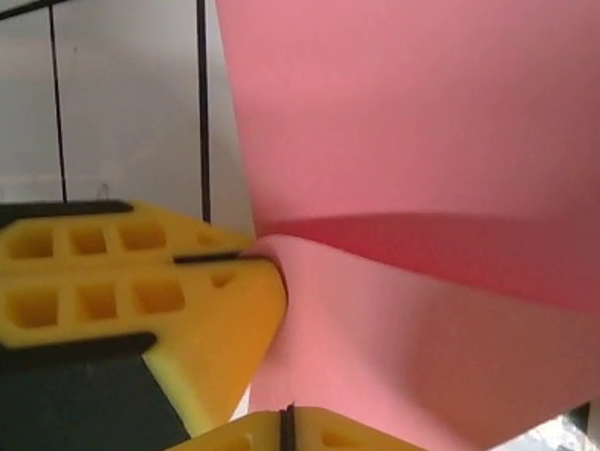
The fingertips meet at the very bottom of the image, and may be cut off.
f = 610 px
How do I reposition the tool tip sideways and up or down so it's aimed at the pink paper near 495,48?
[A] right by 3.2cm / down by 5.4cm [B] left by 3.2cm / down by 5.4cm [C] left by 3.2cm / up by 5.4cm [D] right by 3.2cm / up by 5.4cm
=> D
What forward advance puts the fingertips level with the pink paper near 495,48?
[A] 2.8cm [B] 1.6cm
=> A
